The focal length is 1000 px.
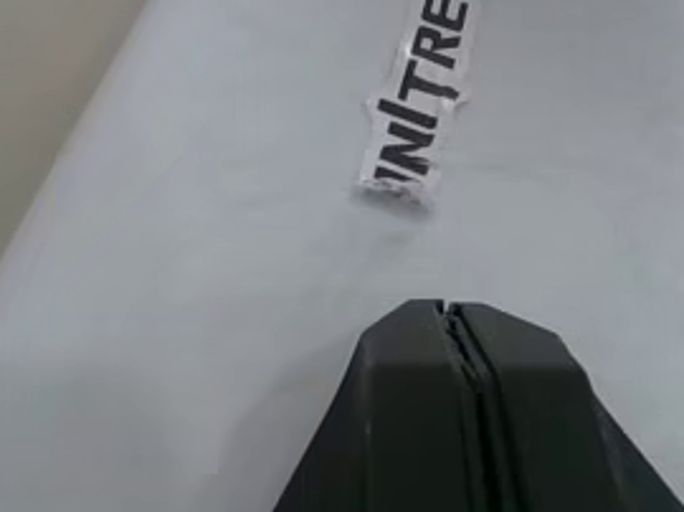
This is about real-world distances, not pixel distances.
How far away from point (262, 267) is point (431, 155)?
0.03 m

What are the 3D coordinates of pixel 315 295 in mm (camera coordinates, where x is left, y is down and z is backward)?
(3, 4, -106)

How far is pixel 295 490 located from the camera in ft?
0.23

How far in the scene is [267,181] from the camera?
11.6 centimetres

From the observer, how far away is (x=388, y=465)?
0.07 m

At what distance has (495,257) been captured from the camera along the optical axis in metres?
0.11

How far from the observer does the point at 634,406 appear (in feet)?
0.32

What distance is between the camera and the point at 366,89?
12.4 centimetres

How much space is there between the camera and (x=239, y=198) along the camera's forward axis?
11.4 centimetres

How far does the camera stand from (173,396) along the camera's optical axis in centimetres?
9.8

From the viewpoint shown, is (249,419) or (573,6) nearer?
(249,419)

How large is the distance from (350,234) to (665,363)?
0.04 meters

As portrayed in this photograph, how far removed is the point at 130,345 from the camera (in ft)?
0.34

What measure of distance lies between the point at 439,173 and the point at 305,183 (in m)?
0.02

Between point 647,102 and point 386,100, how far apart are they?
0.109ft

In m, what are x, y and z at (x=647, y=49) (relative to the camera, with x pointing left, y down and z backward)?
(-0.041, -0.027, -0.132)

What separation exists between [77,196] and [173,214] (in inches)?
0.49

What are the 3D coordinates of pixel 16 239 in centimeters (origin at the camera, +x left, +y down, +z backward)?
(3.7, -0.2, -11.5)

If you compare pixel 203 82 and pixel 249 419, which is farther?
pixel 203 82

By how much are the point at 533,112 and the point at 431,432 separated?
64 mm
